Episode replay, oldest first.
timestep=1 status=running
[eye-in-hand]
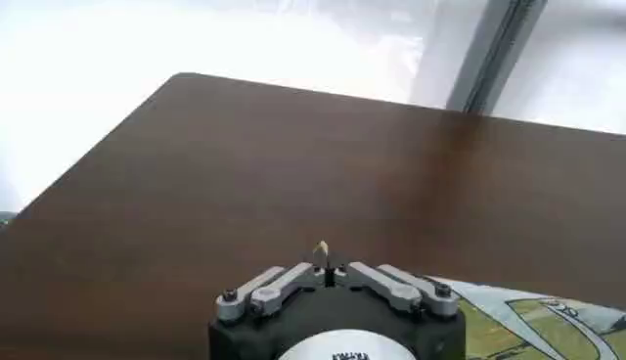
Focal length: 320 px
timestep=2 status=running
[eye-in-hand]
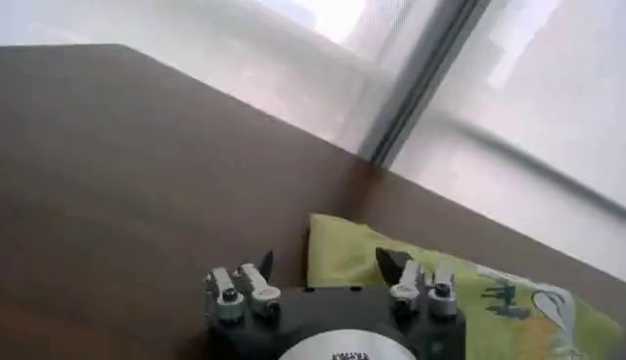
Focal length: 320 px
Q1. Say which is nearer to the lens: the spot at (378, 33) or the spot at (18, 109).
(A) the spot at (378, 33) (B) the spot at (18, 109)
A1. (B)

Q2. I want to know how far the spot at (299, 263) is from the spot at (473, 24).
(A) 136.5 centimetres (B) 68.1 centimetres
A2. (B)

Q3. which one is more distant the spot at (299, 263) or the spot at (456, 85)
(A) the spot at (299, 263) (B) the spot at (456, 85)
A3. (B)

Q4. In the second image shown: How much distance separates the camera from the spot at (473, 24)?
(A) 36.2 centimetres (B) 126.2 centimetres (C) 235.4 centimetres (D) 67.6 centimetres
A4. (D)

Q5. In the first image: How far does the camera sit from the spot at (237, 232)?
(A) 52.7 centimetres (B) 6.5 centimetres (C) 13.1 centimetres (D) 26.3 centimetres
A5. (D)

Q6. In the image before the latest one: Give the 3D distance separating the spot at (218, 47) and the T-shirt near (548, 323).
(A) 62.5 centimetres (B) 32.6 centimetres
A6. (A)

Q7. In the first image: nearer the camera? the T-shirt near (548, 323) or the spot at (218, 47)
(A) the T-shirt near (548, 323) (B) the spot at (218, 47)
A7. (A)

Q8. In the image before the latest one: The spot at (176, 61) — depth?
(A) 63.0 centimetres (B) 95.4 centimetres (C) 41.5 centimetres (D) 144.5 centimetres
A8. (A)

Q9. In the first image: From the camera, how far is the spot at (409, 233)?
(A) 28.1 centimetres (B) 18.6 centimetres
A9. (A)

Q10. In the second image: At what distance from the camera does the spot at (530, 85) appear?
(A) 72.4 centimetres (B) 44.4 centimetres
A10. (A)

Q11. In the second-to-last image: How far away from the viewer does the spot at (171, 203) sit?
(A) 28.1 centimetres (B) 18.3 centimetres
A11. (A)

